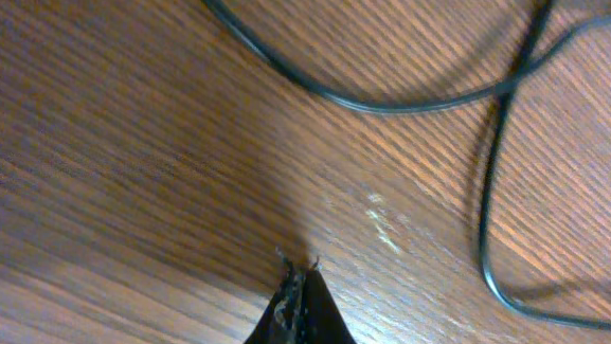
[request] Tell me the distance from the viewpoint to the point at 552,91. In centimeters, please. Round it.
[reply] The camera is 11 cm from the point at 552,91.
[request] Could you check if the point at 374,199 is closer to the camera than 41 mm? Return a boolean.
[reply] False
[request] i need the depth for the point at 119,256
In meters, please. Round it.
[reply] Close to 0.09 m.
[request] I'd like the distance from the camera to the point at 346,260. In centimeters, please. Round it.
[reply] About 10 cm from the camera.
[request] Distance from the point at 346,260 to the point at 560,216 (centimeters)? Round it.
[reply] Just about 8 cm.
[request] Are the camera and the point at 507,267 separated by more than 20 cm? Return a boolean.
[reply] False
